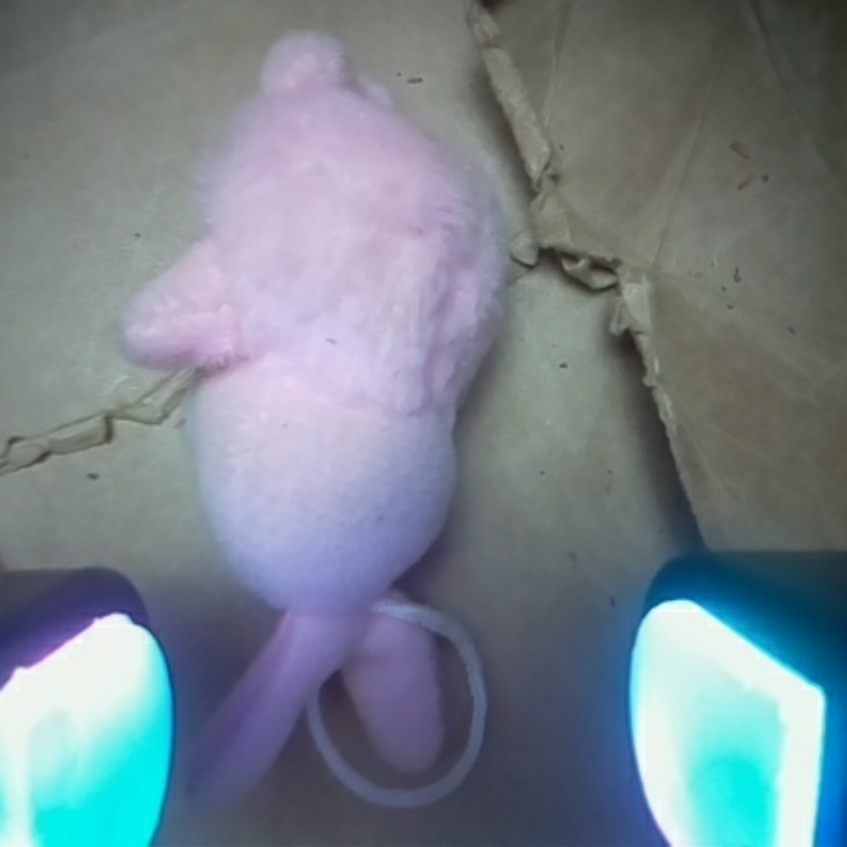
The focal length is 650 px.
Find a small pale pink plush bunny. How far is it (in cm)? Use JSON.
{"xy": [335, 304], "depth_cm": 7.0}
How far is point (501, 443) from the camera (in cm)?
10.3
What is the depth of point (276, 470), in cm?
7.1
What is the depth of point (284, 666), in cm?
7.7
